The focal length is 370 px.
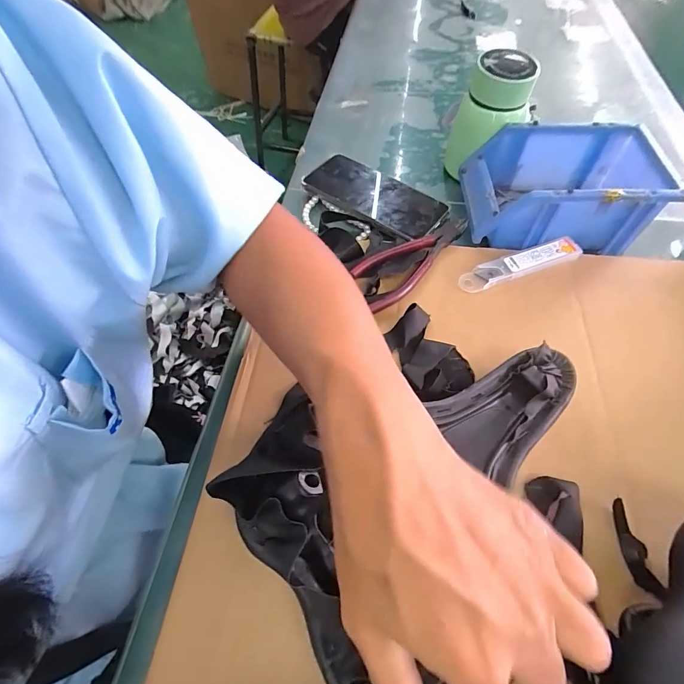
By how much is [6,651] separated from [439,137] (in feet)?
2.063

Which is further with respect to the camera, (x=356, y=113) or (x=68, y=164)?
(x=356, y=113)

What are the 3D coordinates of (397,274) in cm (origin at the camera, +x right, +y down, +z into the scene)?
(5.4, -6.4, 34.8)

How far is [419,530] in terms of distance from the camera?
122 mm

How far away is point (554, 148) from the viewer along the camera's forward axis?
396 mm

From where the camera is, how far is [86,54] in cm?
14.7

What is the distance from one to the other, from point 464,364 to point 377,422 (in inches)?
7.34

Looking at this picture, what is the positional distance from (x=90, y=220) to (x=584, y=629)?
26.7 cm

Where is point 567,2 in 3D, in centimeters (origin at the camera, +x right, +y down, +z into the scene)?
(53.6, -80.3, 85.5)

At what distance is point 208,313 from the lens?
1123mm

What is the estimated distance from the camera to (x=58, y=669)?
12.01 inches

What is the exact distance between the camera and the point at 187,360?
44.30 inches

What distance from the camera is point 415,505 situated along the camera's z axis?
124 mm

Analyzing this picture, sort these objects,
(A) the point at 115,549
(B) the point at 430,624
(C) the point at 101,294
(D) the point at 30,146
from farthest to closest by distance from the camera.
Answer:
(A) the point at 115,549 → (C) the point at 101,294 → (D) the point at 30,146 → (B) the point at 430,624

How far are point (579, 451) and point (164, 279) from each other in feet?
1.092

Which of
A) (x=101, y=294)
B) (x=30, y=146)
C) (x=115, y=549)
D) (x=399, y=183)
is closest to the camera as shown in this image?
(x=30, y=146)

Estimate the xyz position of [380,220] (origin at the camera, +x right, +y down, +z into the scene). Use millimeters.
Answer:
(43, -132, 399)

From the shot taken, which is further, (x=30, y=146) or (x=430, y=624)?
(x=30, y=146)

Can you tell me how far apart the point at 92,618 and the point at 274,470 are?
0.282 meters

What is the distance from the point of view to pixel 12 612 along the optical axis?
0.636ft

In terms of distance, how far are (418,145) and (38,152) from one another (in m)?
0.464

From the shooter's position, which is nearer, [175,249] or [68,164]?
[68,164]

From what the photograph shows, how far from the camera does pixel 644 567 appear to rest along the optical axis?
0.729 feet
